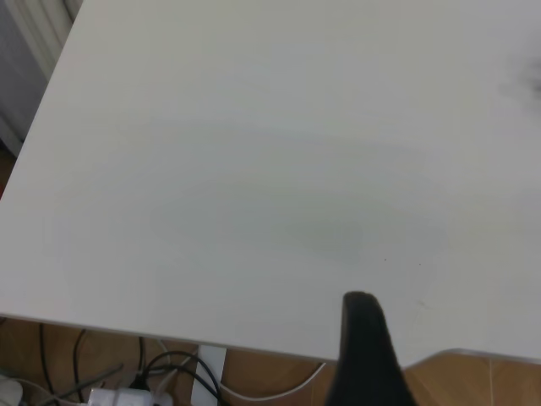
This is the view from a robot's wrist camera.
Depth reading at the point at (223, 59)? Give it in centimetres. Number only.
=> 60.7
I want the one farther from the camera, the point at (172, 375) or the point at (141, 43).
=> point at (172, 375)
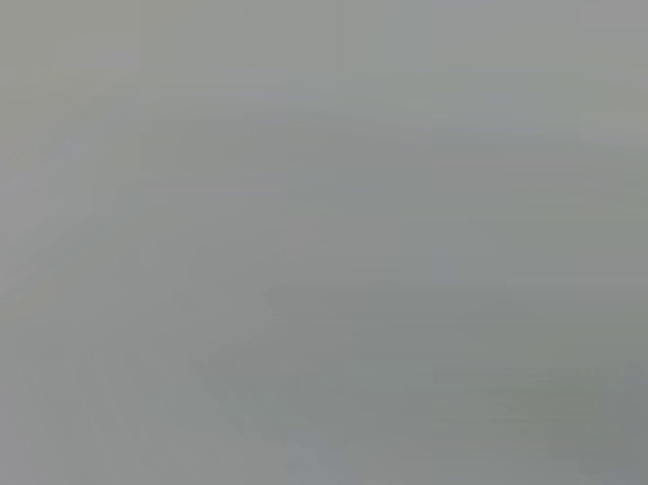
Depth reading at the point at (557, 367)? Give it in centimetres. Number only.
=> 50.5
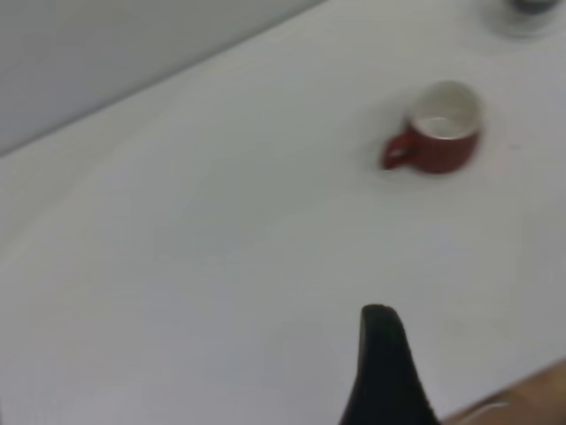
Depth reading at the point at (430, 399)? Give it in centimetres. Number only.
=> 58.2
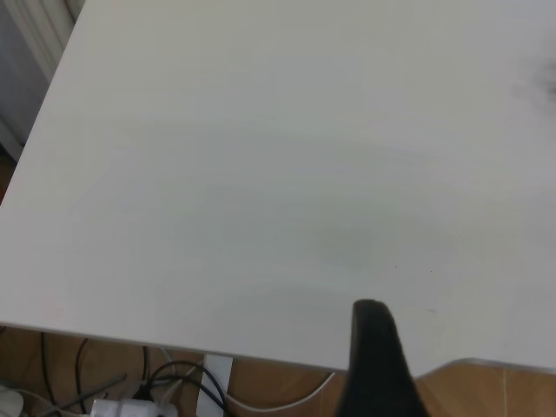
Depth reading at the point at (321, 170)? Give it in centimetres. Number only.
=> 54.0
